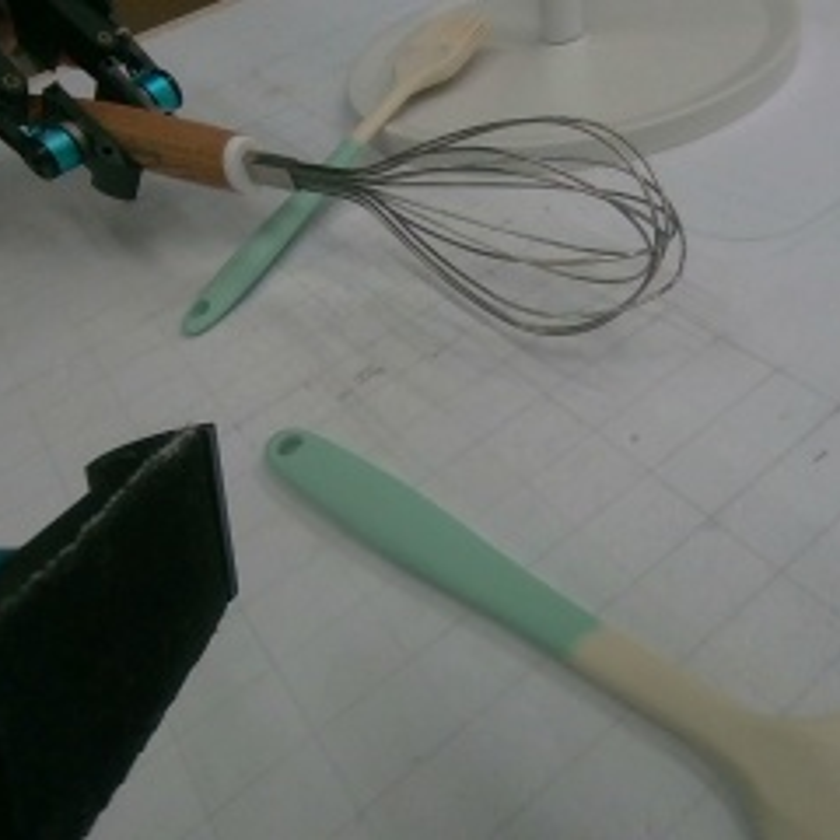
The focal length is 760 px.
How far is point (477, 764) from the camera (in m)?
0.144
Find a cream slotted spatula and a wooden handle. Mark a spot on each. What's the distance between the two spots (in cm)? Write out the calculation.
Cream slotted spatula: pixel (838, 778), depth: about 13.2 cm
Wooden handle: pixel (169, 145), depth: about 26.1 cm
Gap across the image: about 23.5 cm
Depth gap = 26.1 - 13.2 = 12.9 cm
Straight-line distance = sqrt(gap across the image^2 + depth gap^2) = sqrt(23.5^2 + 12.9^2) = 26.8 cm
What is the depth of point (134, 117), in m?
0.270
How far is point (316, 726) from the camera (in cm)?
15.5
